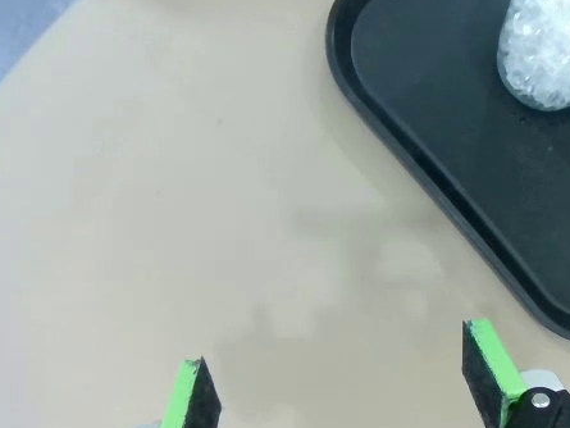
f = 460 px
**The surface at (85, 356) and the surface at (556, 221): which one is nearer to the camera?**
the surface at (556, 221)

**Range to the surface at (341, 131)?**
26.0 cm

**the depth at the surface at (352, 233)?**
25.3 cm

**Compute the depth of the surface at (323, 30) in camera coordinates.**
26.7 cm

